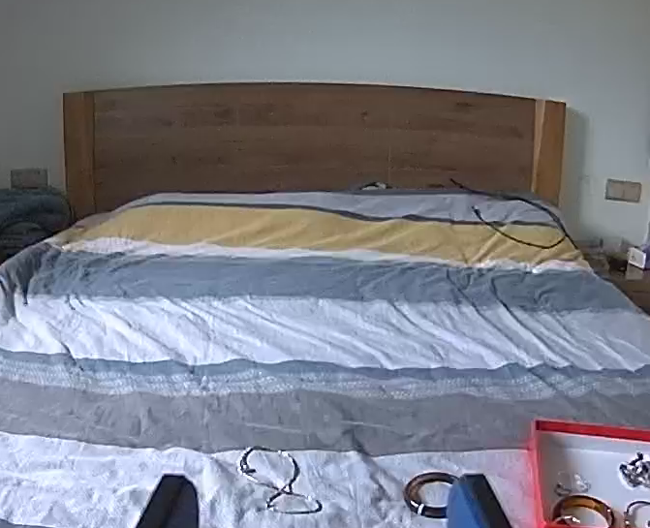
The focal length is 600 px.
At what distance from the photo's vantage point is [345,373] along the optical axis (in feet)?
3.03

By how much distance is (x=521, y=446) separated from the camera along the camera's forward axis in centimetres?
72.4

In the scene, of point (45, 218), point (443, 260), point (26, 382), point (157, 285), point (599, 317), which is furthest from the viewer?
point (45, 218)

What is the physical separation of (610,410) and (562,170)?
1.57 meters

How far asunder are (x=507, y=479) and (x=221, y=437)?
363 mm

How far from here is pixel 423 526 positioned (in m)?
0.58

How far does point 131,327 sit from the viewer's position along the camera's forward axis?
3.559 feet

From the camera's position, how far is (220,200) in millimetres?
1823

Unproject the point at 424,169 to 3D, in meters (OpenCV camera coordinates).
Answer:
(0.356, -0.344, 2.102)

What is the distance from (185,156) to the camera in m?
2.07

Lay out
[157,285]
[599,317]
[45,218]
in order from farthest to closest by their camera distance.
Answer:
1. [45,218]
2. [157,285]
3. [599,317]

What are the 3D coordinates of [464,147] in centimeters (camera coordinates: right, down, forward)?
(50.1, -42.7, 209.0)

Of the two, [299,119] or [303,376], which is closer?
[303,376]

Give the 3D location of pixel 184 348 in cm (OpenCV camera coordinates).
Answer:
(-24.6, 14.5, 101.4)

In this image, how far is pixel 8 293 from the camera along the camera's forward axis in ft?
4.04

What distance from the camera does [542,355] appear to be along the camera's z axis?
102.1 cm

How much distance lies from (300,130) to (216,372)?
131.5 centimetres

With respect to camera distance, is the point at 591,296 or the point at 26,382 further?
the point at 591,296

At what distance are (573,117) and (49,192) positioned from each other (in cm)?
202.2

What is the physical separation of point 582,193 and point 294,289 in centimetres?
143.8

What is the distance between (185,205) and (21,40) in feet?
3.39

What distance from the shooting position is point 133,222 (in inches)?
68.34
